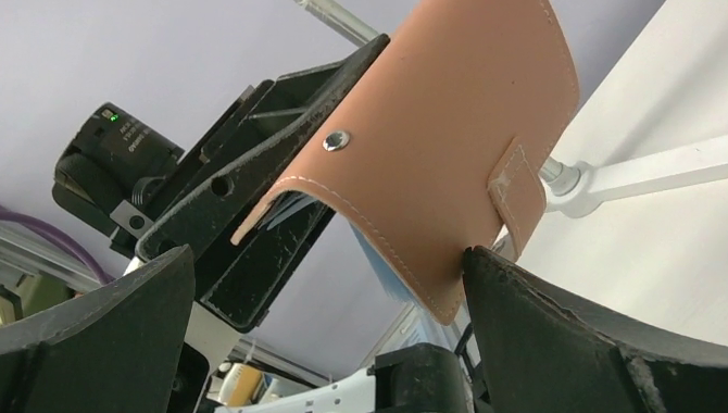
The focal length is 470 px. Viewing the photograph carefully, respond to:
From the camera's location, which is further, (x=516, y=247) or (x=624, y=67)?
(x=624, y=67)

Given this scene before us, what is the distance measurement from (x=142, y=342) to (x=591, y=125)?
0.585m

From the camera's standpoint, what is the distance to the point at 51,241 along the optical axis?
0.634m

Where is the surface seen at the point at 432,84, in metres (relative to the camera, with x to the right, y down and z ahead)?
(0.019, -0.034, 0.133)

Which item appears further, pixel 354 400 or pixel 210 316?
pixel 354 400

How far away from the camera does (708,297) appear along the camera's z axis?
14.32 inches

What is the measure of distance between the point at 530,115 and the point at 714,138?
340 mm

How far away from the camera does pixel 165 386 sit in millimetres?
120

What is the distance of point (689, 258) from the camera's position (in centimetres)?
39.2

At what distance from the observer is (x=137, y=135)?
258 millimetres

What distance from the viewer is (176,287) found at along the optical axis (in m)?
0.128

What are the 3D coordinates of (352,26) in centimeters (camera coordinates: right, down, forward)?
(-1.1, -16.7, 43.5)

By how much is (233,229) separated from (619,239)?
1.325ft

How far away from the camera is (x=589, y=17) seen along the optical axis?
23.80 inches

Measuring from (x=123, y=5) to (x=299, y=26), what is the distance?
0.212 m

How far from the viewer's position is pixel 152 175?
10.02 inches

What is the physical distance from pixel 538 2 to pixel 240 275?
0.471 ft

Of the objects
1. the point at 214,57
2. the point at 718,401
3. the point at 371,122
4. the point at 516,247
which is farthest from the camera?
the point at 214,57

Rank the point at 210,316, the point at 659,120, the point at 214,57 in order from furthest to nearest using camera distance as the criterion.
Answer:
the point at 214,57, the point at 659,120, the point at 210,316

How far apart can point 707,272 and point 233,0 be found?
54.5 cm

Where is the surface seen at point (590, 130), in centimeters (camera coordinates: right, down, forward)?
(26.6, -8.9, 57.0)

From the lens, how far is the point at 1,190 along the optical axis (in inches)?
23.99

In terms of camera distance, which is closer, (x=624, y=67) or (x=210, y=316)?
(x=210, y=316)
